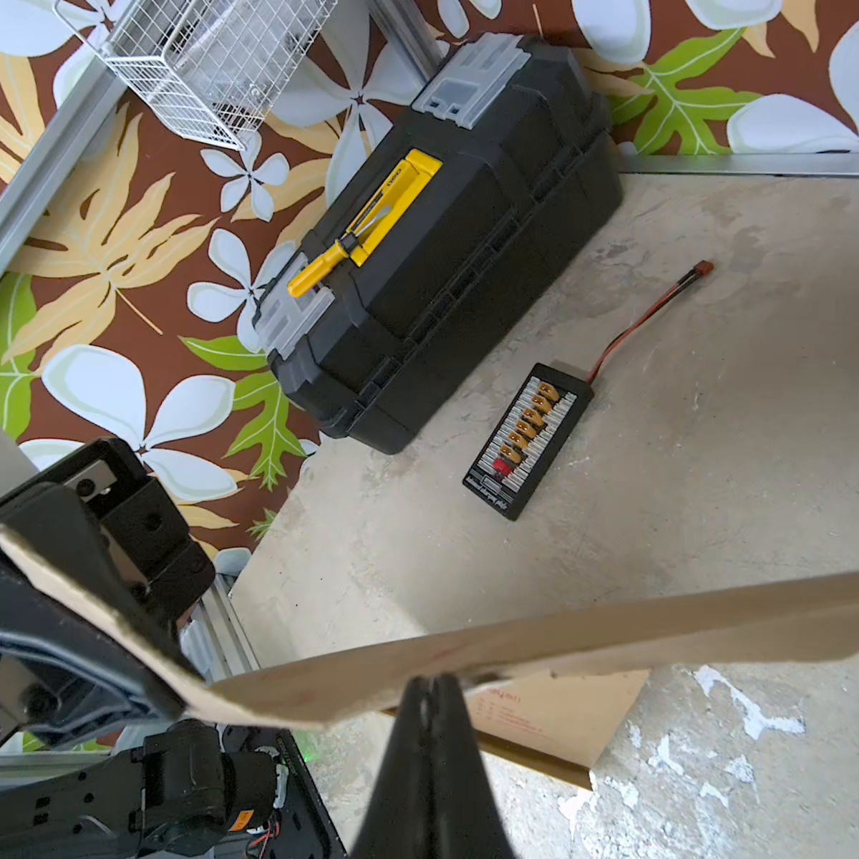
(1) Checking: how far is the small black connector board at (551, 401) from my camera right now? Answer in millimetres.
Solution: The small black connector board at (551, 401) is at a depth of 476mm.
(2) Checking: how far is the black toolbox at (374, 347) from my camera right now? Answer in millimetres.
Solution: The black toolbox at (374, 347) is at a depth of 484mm.
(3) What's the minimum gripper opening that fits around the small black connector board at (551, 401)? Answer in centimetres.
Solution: The small black connector board at (551, 401) measures 6.7cm across.
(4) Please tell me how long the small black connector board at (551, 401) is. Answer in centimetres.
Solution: The estimated length of the small black connector board at (551, 401) is 14.1cm.
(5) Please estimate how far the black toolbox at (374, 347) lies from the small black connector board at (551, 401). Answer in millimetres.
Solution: The direct distance between the black toolbox at (374, 347) and the small black connector board at (551, 401) works out to 183mm.
